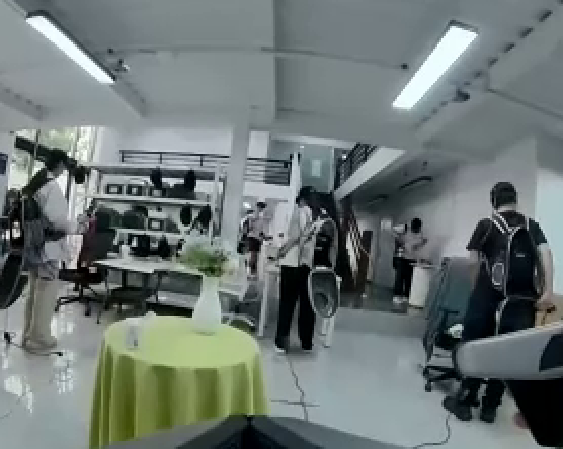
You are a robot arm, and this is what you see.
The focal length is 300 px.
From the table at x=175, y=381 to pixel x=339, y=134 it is 4.03 metres.
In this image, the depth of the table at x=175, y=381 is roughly 0.65 metres.
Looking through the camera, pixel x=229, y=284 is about 3.35 metres away.
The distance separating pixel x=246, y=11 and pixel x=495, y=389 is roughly 3.36 metres.
